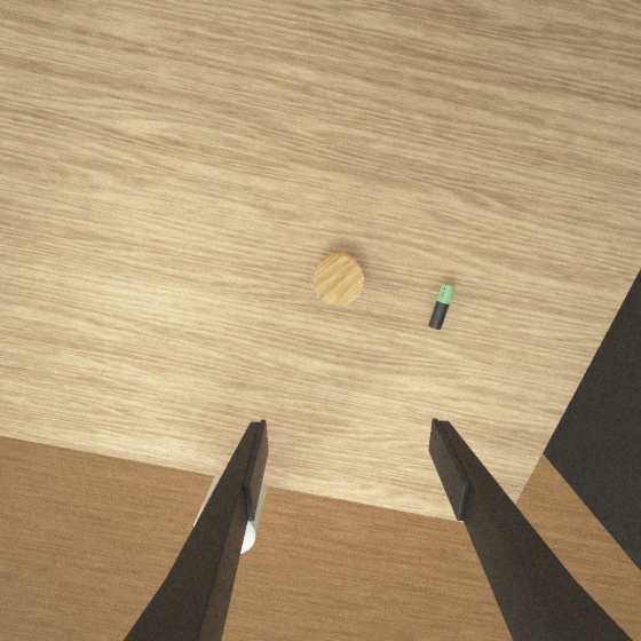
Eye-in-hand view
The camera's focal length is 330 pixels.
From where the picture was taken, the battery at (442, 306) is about 357 millimeters away.
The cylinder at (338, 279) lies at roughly 345 millimeters from the camera.
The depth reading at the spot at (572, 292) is 361 millimeters.
